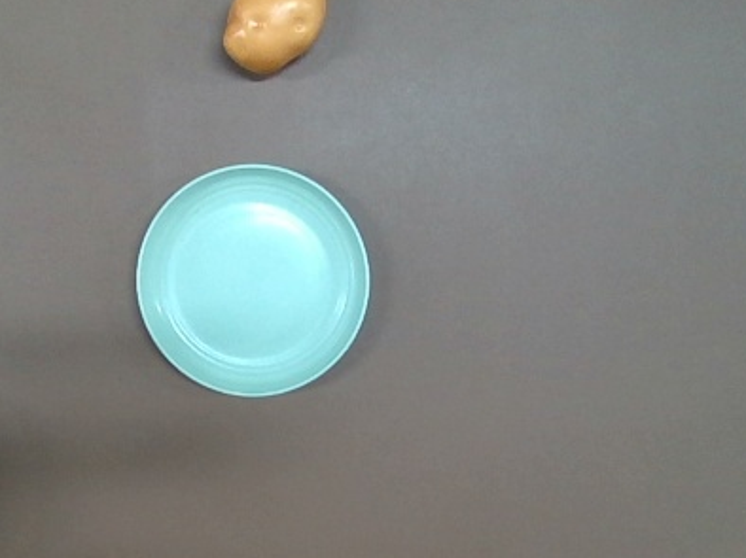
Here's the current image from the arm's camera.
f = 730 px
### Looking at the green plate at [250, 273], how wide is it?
Around 198 millimetres across.

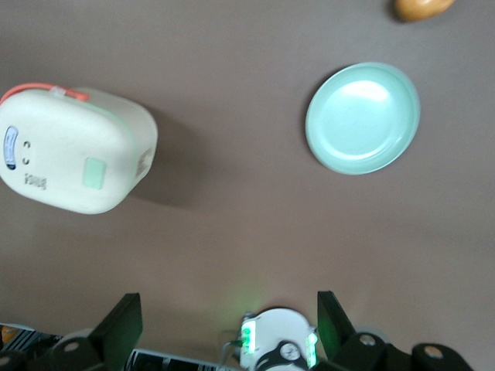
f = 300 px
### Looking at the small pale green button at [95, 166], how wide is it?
Around 26 millimetres across.

